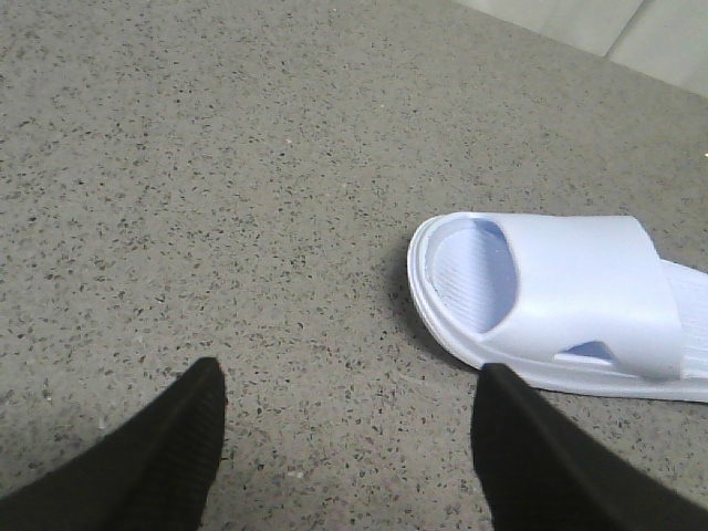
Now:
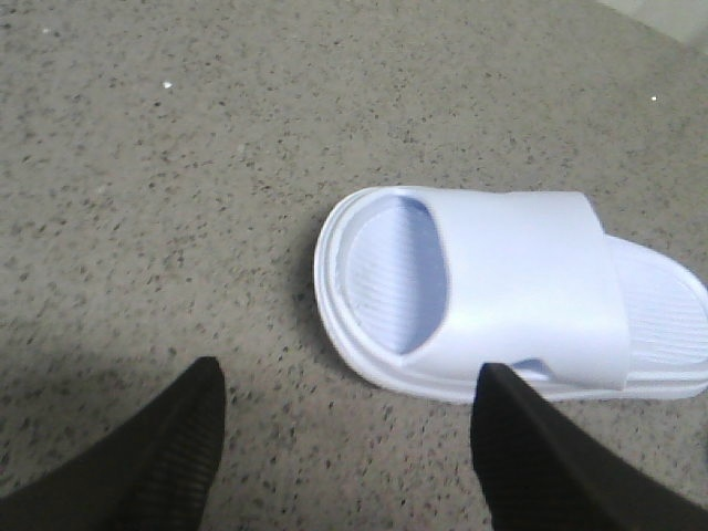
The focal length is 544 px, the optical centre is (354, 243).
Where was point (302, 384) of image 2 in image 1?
[399, 359]
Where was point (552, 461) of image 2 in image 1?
on the gripper
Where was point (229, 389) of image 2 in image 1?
[343, 356]
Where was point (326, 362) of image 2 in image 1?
[418, 345]
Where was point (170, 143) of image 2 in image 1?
[292, 181]
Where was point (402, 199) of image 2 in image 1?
[475, 222]
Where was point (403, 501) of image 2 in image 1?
hidden
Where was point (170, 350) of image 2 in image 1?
[299, 323]
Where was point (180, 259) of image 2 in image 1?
[303, 261]
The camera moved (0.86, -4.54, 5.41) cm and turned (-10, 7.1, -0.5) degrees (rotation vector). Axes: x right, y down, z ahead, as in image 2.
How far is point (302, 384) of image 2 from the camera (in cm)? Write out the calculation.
Same point in image 1: (399, 359)
Lens distortion: small
Corrected for the turn = (399, 359) rotated by (10, -7.1, 0.5) degrees = (330, 262)
Disparity in y = 262 − 384 = -122 px
Pixels from centre = 262 − 243 = 19 px
Depth = (focal length × move down − pixels from centre × move ahead) ÷ disparity = (544 × (-4.54) − 19 × 5.41) ÷ (-122) = (-2469.76 − 102.79) ÷ (-122) = -2572.55 ÷ (-122) = 21.1 cm
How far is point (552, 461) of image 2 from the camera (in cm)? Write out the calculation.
Same point in image 1: it moves with the camera, so can't triangulate
Depth by eye ≈ 8.0 cm
